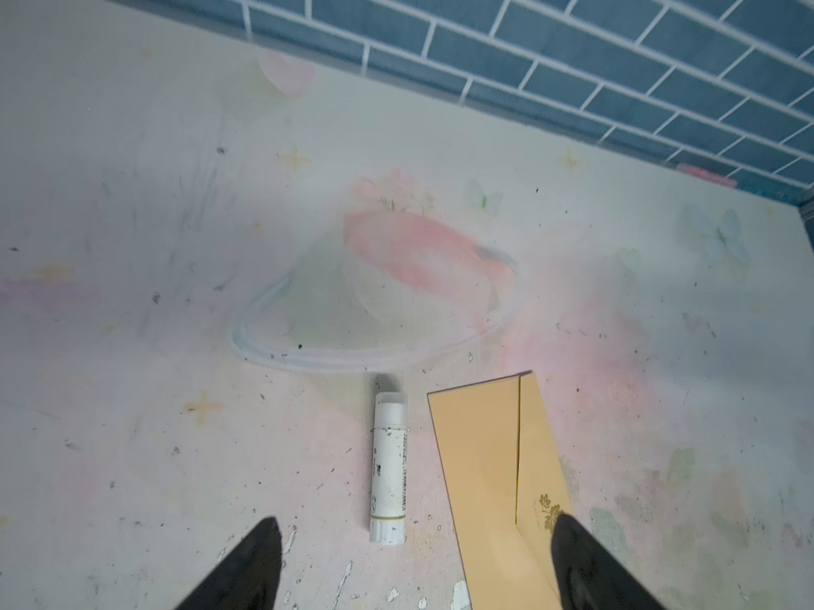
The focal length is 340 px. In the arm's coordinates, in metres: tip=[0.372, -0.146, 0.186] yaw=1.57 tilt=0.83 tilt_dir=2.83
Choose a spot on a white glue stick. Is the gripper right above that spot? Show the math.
White glue stick: at (387, 526)
Where the gripper would land: (333, 483)
Error right in the picture ≈ 0.034 m
Error up in the picture ≈ -0.025 m
Picture right, in the arm's axes = (cos(yaw), sin(yaw)) = (cos(1.57), sin(1.57)) = (0.001, 1.000)
Picture up, in the arm's axes = (-sin(yaw), cos(yaw)) = (-1.000, 0.001)
Move = error right × picture right + error up × picture up = 0.034 × (0.001, 1.000) + (-0.025) × (-1.000, 0.001) = (0.025, 0.034) m
Goal = tip + move = (0.372, -0.146) + (0.025, 0.034) = (0.397, -0.112) m
Distance to move = √(0.025² + 0.034²) = 0.042 m
Lined up (within 0.02 m)? 0.042 ≥ 0.02, so no
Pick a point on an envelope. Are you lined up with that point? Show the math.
Envelope: at (499, 454)
Where the gripper would land: (333, 483)
Error right in the picture ≈ 0.139 m
Error up in the picture ≈ 0.017 m
Picture right, in the arm's axes = (cos(yaw), sin(yaw)) = (cos(1.57), sin(1.57)) = (0.001, 1.000)
Picture up, in the arm's axes = (-sin(yaw), cos(yaw)) = (-1.000, 0.001)
Move = error right × picture right + error up × picture up = 0.139 × (0.001, 1.000) + 0.017 × (-1.000, 0.001) = (-0.017, 0.139) m
Goal = tip + move = (0.372, -0.146) + (-0.017, 0.139) = (0.355, -0.007) m
Distance to move = √((-0.017)² + 0.139²) = 0.140 m
Lined up (within 0.02 m)? 0.140 ≥ 0.02, so no
